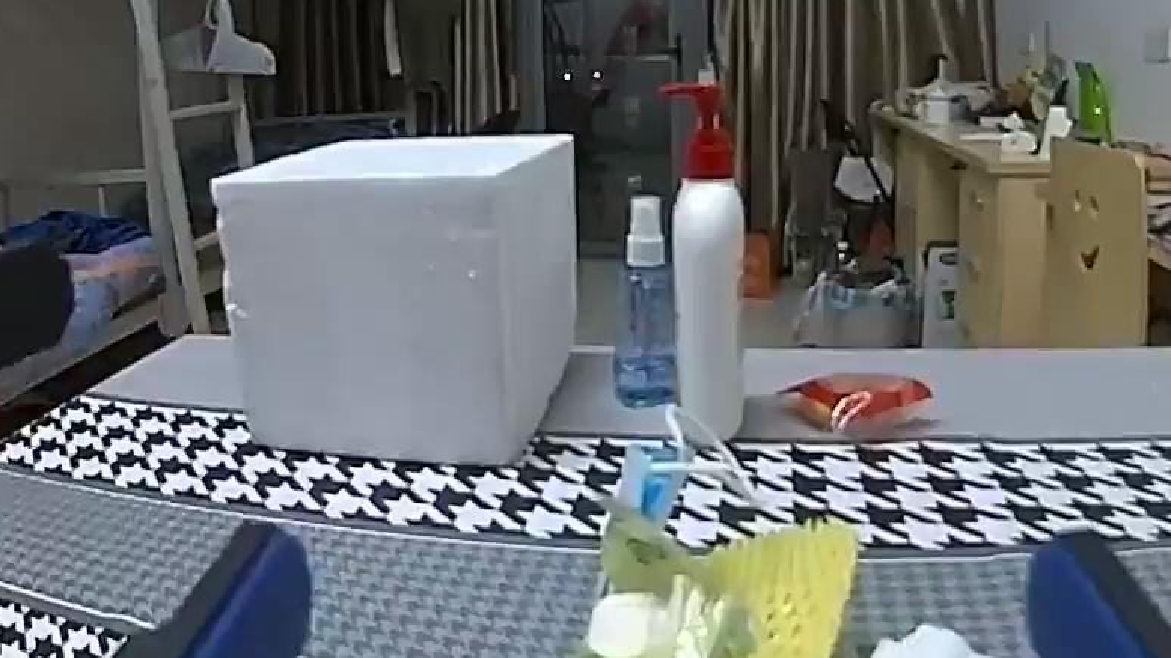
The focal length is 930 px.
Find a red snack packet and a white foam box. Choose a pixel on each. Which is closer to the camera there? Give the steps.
Red snack packet: at (852, 402), depth ≈ 52.1 cm
White foam box: at (403, 288), depth ≈ 46.7 cm
Comparison: 46.7 < 52.1
Closer: white foam box
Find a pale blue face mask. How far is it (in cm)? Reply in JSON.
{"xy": [656, 479], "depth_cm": 29.5}
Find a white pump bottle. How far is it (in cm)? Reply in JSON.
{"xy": [709, 276], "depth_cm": 49.1}
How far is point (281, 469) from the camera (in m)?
0.483
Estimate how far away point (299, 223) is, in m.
0.465
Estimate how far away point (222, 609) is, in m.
0.089
